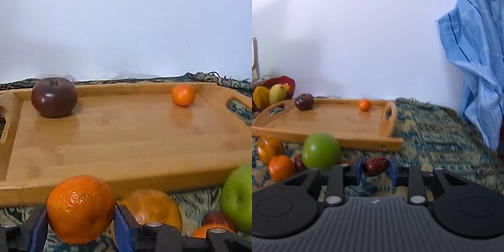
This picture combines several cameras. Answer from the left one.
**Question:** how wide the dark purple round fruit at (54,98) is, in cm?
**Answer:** 6.4 cm.

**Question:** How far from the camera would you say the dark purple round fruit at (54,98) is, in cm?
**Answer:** 38.8 cm.

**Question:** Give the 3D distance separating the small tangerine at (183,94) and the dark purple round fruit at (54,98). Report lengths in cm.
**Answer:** 19.1 cm.

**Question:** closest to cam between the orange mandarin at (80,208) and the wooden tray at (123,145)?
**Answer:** The orange mandarin.

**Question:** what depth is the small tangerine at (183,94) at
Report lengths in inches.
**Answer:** 16.5 in.

